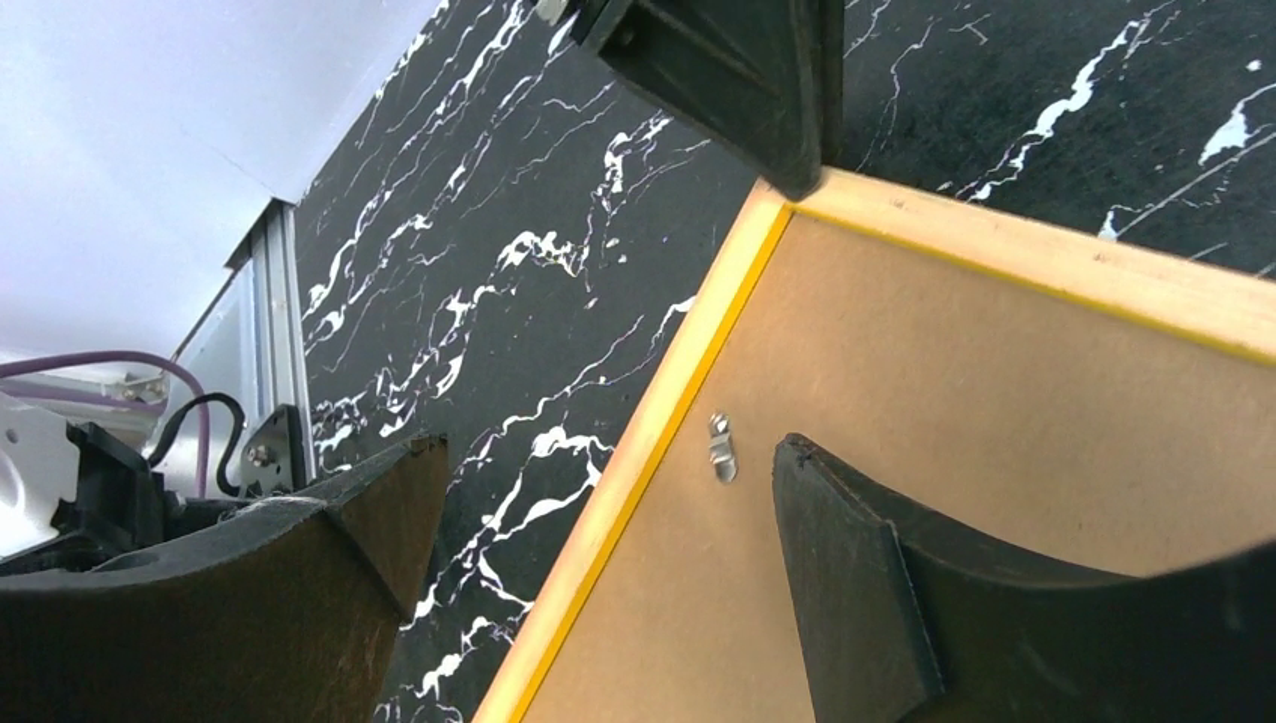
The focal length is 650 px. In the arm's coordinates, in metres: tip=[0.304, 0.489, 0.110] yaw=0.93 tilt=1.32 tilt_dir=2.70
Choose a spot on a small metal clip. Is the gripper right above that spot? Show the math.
Small metal clip: pixel (720, 425)
Spot straight below the gripper: (779, 497)
Error right in the image ≈ -0.014 m
Error up in the image ≈ 0.025 m
Image right, in the arm's axes = (cos(yaw), sin(yaw)) = (cos(0.93), sin(0.93)) = (0.598, 0.802)
Image up, in the arm's axes = (-sin(yaw), cos(yaw)) = (-0.802, 0.598)
Move = error right × image right + error up × image up = -0.014 × (0.598, 0.802) + 0.025 × (-0.802, 0.598) = (-0.028, 0.004) m
New position = tip + move = (0.304, 0.489) + (-0.028, 0.004) = (0.276, 0.493) m
Distance to move = √((-0.028)² + 0.004²) = 0.028 m
Lined up (within 0.02 m)? 0.028 ≥ 0.02, so no
